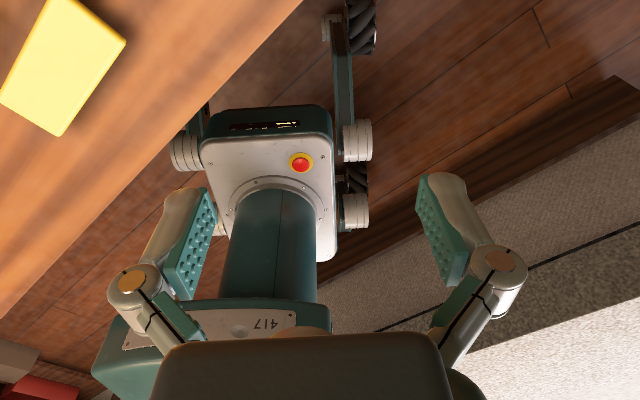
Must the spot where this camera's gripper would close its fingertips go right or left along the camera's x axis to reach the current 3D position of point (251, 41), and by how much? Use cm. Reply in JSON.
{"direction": "left", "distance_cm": 5.2}

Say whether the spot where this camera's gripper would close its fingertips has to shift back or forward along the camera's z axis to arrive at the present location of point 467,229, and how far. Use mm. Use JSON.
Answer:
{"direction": "back", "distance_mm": 26}

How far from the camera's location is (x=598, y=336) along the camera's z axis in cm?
79.7

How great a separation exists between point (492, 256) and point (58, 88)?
0.33m

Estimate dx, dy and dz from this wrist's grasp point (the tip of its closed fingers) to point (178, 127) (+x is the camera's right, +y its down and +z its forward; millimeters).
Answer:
(-129, -66, 202)

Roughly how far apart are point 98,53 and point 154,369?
33.9 cm

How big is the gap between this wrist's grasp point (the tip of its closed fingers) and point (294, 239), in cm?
49.9

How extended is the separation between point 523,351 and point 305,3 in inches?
40.22

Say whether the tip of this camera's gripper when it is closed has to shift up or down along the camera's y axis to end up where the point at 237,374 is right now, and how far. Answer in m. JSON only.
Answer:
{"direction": "down", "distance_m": 0.020}

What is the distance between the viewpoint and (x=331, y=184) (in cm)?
71.3

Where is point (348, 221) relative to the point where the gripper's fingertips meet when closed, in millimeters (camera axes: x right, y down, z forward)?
(73, 55, 747)

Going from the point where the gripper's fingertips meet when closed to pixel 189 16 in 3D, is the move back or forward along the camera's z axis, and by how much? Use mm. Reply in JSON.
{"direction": "forward", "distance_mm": 140}

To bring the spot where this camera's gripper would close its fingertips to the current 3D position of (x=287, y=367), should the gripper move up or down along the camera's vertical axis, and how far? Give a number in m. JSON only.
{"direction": "down", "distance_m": 0.019}

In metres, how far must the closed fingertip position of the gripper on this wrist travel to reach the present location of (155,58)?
0.23

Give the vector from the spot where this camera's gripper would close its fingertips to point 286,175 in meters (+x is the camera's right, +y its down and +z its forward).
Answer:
(-0.065, -0.047, 0.575)

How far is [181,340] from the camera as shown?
7.6cm

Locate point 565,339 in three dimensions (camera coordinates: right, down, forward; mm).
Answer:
(566, 321, 804)

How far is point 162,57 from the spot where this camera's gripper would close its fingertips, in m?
0.23

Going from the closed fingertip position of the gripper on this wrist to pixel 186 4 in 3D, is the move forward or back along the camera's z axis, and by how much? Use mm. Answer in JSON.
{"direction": "forward", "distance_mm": 134}

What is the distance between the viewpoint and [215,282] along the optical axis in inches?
67.79
